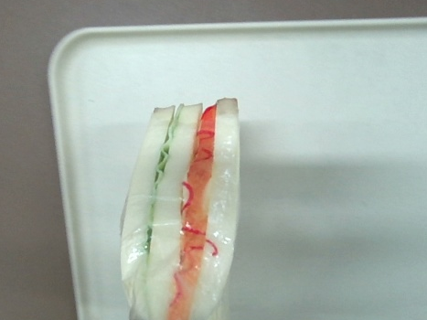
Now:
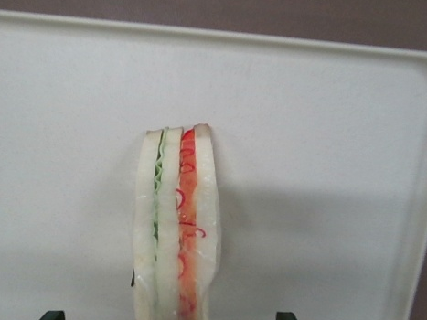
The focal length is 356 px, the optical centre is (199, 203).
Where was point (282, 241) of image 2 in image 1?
[420, 226]
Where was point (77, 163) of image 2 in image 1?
hidden
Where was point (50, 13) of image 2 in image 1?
[180, 21]
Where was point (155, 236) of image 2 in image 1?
moved
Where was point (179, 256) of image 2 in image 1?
moved
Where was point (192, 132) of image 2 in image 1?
moved
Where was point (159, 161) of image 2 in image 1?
moved
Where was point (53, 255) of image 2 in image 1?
hidden
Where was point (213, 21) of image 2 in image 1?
[346, 9]
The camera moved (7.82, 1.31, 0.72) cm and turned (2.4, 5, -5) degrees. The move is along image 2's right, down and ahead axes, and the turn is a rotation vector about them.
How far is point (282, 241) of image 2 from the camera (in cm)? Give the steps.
Match in image 1: (420, 226)
Lens distortion: small
Corrected for the turn = (420, 226) rotated by (-2.4, -5, 5) degrees = (377, 257)
Disparity in x = 377 - 282 = 95 px
Pixels from centre = 377 - 199 = 178 px
Depth = (focal length * move right - pixels from centre * move ahead) / disparity = (356 * 7.82 - 178 * 0.72) / 95 = (2783.92 - 128.16) / 95 = 2655.76 / 95 = 28.0 cm
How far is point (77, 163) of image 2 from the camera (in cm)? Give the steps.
Match in image 1: hidden, so can't triangulate
Estimated depth ~ 26.5 cm
